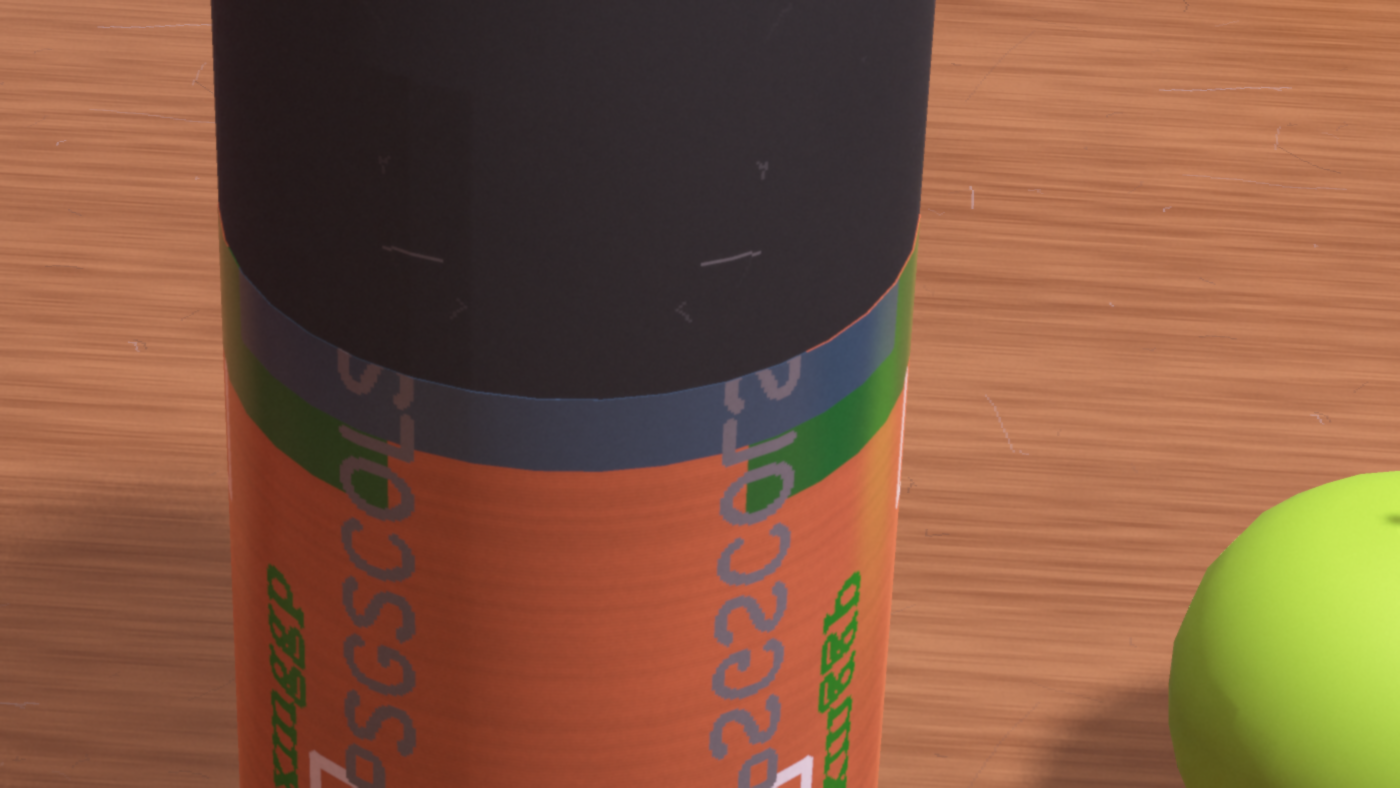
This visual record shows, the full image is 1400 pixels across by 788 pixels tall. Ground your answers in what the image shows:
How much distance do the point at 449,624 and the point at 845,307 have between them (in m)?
0.054

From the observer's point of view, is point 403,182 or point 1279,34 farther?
point 1279,34

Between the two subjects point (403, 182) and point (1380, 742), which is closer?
point (403, 182)

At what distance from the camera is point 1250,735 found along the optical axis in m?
0.575

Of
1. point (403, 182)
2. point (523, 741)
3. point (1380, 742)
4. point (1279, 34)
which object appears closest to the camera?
point (403, 182)

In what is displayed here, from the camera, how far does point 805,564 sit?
18.41 inches

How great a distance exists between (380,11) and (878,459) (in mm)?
84

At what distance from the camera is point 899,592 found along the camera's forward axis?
0.659 m

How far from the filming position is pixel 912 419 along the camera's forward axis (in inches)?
27.38

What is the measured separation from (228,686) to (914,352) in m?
0.137

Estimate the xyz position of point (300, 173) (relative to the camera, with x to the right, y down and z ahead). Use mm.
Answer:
(-40, -22, 439)

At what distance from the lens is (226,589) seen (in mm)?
655

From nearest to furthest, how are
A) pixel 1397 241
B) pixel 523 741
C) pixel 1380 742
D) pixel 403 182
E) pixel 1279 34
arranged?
pixel 403 182 < pixel 523 741 < pixel 1380 742 < pixel 1397 241 < pixel 1279 34

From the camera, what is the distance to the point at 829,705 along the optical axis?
0.485 m

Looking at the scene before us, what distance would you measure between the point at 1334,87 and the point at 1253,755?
0.769 ft

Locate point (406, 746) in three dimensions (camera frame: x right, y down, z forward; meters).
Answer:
(-0.032, 0.038, 0.473)

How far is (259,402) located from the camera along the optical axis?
0.464 m

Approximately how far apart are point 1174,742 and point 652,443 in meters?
0.170

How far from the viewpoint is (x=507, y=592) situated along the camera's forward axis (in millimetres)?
457

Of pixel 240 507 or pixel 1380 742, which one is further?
pixel 1380 742

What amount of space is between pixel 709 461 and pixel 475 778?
0.048 meters

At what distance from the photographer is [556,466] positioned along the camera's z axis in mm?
446

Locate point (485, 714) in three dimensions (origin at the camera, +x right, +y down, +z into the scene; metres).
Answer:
(-0.023, 0.034, 0.467)
